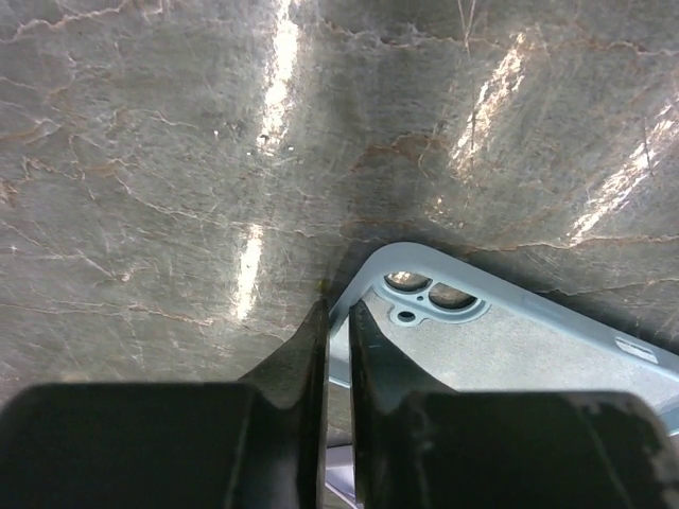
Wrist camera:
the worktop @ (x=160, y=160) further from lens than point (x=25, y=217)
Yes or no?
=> no
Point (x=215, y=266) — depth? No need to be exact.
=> Maybe 15 cm.
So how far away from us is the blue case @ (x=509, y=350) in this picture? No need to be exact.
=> Roughly 16 cm.
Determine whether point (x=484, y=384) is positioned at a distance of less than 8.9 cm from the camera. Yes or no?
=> no
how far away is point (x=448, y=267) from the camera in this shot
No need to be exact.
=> Approximately 13 cm.
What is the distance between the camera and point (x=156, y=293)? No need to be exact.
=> 16 cm.
